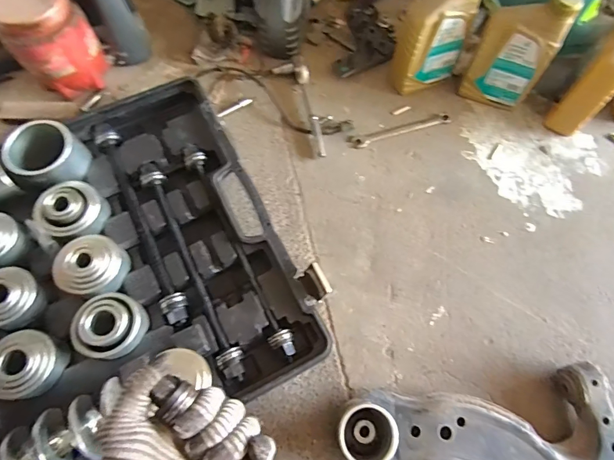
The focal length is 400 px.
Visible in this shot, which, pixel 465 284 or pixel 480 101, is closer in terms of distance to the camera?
pixel 465 284

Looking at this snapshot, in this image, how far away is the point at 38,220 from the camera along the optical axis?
57.8 cm

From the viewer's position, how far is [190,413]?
1.111 ft

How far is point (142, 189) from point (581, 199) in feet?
2.394

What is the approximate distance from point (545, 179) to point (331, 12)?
21.48 inches

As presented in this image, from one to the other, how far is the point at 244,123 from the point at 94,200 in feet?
0.888

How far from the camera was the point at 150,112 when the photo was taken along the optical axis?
0.666m

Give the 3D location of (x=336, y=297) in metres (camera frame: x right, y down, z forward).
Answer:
(0.045, 0.100, 0.596)

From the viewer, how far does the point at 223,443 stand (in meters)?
0.338

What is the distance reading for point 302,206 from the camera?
0.654 m

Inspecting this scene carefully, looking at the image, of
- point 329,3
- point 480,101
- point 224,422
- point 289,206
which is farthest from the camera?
point 329,3

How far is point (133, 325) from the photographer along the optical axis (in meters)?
0.524

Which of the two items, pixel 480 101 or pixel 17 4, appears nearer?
pixel 17 4

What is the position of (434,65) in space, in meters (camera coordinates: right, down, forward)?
(0.229, -0.296, 0.695)

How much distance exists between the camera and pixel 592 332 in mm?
573

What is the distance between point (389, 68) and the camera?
737 millimetres

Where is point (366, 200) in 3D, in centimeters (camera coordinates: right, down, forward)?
(10.1, -5.0, 66.1)

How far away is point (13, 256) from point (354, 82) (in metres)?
0.604

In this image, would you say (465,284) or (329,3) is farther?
(329,3)

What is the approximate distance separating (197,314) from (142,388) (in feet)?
0.738

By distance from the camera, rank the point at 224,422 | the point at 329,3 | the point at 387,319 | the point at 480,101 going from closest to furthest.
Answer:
the point at 224,422, the point at 387,319, the point at 480,101, the point at 329,3

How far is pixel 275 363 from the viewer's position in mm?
557

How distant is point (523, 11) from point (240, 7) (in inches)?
20.18
